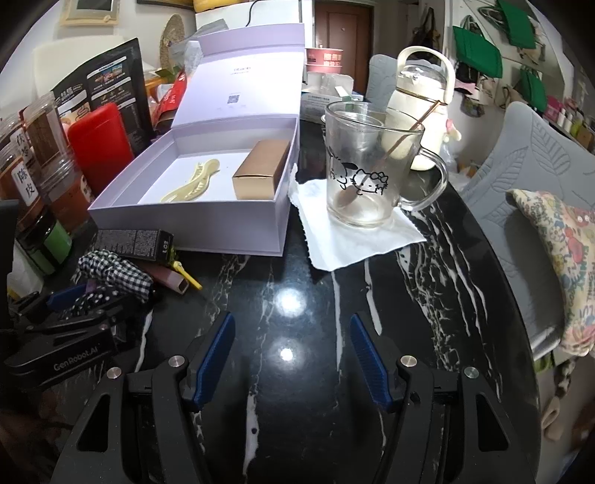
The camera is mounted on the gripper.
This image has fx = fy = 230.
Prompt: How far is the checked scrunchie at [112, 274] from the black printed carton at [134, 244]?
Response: 3.3cm

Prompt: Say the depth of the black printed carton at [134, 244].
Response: 16.4cm

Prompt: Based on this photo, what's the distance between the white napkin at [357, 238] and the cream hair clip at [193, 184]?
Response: 19.6cm

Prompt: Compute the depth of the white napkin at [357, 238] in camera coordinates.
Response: 21.0cm

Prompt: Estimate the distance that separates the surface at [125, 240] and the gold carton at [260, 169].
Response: 14.9cm

